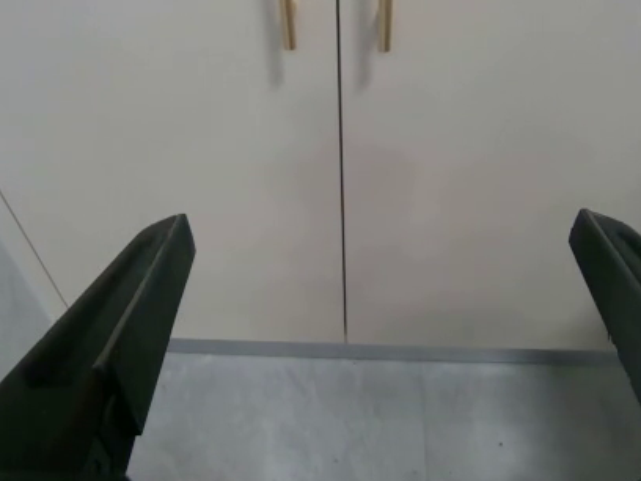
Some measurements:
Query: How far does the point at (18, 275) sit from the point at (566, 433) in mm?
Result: 801 mm
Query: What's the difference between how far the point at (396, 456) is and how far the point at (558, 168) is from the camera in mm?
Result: 200 mm
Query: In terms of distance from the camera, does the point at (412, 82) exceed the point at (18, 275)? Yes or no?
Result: No
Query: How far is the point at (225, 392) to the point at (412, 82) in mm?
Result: 566 mm
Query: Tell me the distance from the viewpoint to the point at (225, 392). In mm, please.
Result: 811 mm
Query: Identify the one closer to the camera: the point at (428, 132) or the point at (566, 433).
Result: The point at (428, 132)
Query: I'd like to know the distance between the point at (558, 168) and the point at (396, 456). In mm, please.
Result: 456 mm
